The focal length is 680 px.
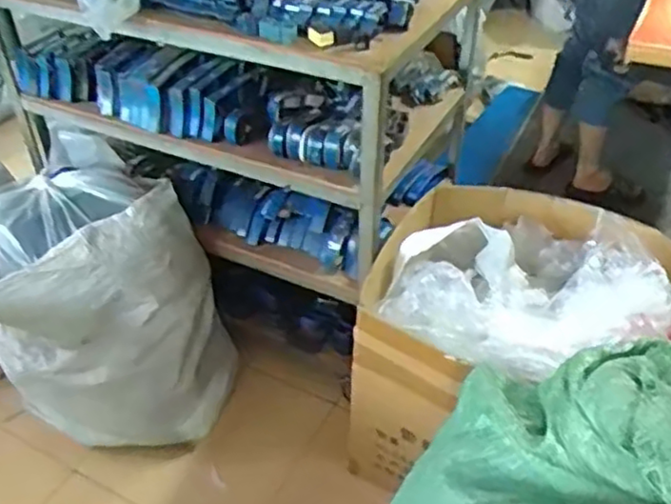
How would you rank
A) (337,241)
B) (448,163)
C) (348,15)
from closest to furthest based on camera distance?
(348,15), (337,241), (448,163)

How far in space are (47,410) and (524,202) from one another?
1.266 metres

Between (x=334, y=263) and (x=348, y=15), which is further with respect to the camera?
(x=334, y=263)

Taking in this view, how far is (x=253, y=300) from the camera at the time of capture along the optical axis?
1.909 meters

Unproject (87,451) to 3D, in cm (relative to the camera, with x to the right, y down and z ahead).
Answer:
(-61.8, 49.5, 168.2)

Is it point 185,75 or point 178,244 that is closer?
point 185,75

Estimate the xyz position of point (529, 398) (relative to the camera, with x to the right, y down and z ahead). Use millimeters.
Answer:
(261, 197, 920)

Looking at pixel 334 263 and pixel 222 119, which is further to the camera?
pixel 334 263

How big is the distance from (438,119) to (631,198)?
968mm

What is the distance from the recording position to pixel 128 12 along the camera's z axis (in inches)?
53.67

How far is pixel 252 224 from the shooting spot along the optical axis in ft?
5.781

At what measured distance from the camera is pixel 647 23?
1492 mm

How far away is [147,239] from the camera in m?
1.574

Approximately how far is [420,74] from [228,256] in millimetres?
710

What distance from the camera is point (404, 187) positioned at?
189.6 cm

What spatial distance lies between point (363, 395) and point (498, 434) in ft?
2.258

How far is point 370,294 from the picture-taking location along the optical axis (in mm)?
1425

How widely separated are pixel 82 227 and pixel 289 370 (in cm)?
73.6

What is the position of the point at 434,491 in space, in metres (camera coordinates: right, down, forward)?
(0.125, 0.303, 0.865)

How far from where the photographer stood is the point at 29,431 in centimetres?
170.9

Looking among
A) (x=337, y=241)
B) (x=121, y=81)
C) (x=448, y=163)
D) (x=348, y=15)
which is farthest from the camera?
(x=448, y=163)

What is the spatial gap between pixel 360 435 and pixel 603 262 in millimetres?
690

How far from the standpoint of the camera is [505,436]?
2.836ft
